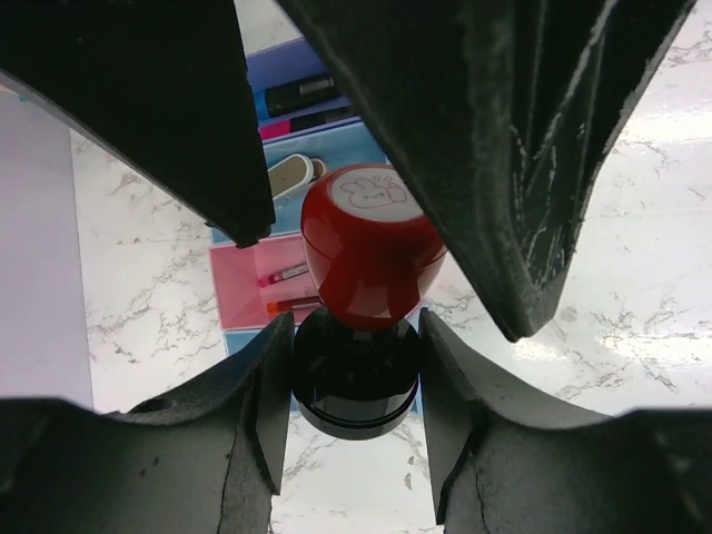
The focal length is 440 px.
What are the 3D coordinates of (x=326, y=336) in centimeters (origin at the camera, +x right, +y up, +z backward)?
(-1.0, -2.0, -12.6)

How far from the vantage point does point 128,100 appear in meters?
0.102

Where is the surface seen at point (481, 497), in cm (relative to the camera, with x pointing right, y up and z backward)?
(1.9, -3.7, -7.0)

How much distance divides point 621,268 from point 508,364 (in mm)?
119

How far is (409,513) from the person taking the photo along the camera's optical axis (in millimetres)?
414

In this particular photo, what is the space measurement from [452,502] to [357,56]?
89mm

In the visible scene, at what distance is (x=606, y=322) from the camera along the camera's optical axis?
1.145 feet

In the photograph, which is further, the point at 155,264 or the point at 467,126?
the point at 155,264

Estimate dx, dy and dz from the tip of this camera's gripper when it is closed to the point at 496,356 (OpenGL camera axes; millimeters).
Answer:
(118, -58, -229)

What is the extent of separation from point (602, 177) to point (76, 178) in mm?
557

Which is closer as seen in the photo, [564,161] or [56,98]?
[564,161]

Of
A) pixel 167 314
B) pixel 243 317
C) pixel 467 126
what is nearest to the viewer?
pixel 467 126

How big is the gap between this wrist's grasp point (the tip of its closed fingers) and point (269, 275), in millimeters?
295

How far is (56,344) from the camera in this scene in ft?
1.615

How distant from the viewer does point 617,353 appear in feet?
1.142

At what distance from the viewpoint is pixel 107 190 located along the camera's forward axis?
0.498 meters

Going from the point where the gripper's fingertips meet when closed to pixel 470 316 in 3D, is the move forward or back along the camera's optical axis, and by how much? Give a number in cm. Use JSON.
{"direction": "forward", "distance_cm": 23.3}

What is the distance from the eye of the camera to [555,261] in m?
0.071

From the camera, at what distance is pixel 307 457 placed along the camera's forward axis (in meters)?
0.444

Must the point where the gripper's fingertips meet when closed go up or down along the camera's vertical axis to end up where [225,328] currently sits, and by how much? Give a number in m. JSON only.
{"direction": "down", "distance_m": 0.033}

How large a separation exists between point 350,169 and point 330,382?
0.192 ft

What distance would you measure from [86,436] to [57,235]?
562 millimetres

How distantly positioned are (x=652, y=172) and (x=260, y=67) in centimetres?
32.7

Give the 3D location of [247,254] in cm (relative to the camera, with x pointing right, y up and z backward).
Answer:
(-11.2, 1.4, -42.7)

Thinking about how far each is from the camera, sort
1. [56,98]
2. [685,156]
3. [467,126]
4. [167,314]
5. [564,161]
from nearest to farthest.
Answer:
1. [467,126]
2. [564,161]
3. [56,98]
4. [685,156]
5. [167,314]

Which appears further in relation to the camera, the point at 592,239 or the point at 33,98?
the point at 592,239

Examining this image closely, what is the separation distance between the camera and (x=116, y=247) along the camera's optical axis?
1.642 feet
